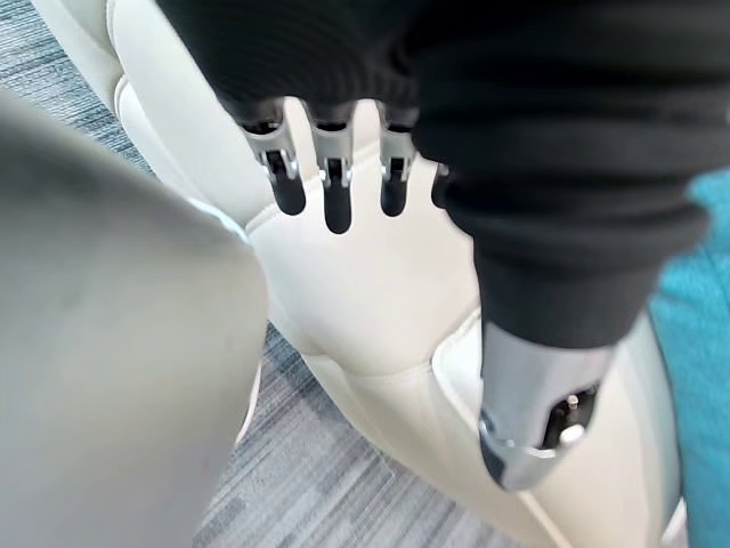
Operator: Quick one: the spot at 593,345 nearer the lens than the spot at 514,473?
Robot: Yes
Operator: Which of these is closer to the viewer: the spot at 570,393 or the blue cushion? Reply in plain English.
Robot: The nearer one is the spot at 570,393.
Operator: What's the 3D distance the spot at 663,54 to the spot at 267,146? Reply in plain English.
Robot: approx 118 millimeters
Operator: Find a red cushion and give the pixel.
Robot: I can't spot any red cushion.
